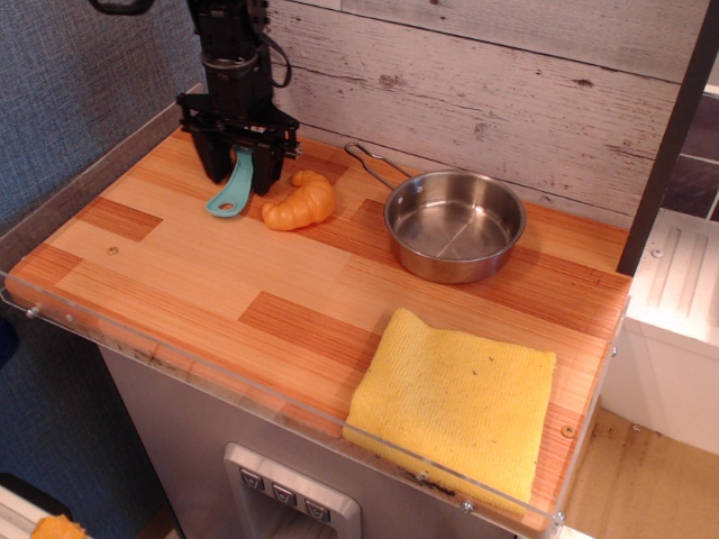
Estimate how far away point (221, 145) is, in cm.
55.3
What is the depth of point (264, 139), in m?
0.513
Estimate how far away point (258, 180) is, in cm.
53.5
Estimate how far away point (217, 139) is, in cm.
54.4
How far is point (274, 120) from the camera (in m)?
0.506
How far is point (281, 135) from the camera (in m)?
0.523
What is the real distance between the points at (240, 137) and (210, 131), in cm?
2.6
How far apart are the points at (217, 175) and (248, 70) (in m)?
0.104
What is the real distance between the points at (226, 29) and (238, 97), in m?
0.049
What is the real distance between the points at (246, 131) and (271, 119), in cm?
3.0
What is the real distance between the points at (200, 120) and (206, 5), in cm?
9.4
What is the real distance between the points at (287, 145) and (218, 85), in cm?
6.5
